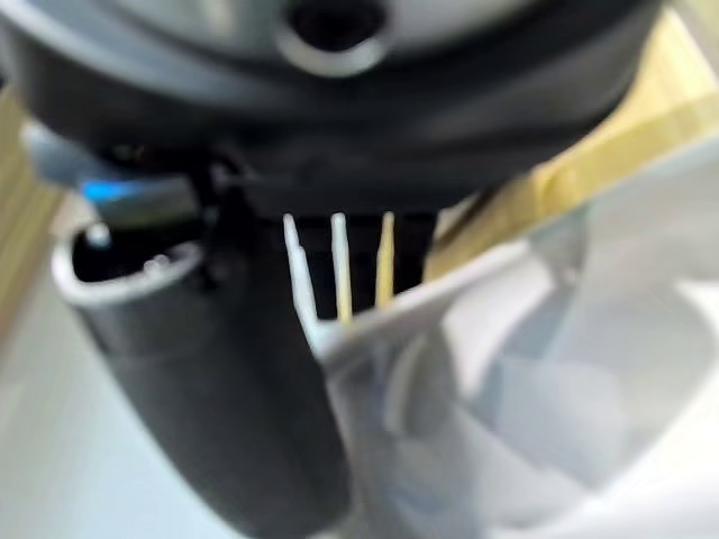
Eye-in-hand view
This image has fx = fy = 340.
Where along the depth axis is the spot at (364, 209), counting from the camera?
That's 63 mm.
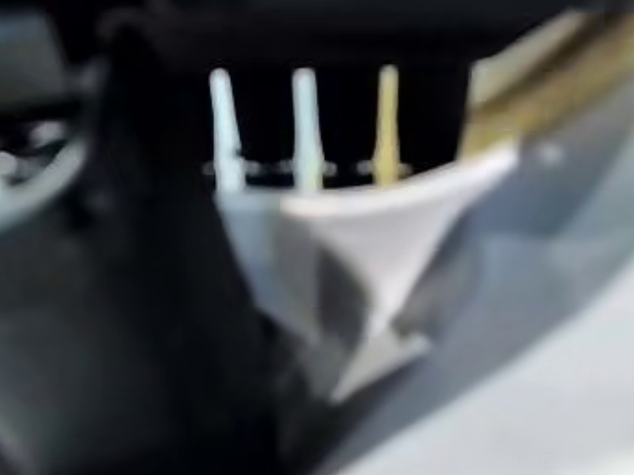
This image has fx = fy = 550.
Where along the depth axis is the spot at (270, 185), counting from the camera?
That's 120 mm.
